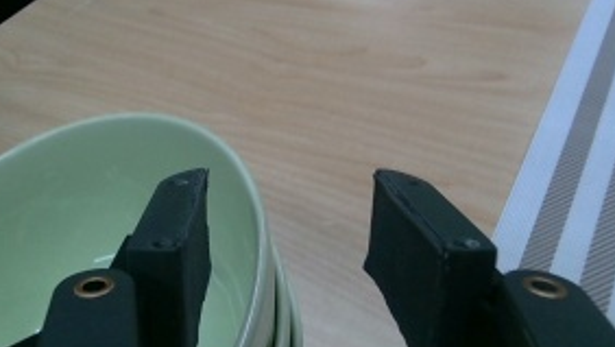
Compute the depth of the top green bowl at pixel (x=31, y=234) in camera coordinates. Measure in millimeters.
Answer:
156
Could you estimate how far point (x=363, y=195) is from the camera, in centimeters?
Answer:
25.6
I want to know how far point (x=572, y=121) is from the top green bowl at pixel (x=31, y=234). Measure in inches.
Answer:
10.6
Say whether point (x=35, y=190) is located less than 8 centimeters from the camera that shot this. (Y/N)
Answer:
N.
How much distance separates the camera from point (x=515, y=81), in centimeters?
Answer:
29.9
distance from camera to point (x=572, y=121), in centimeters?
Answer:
27.2
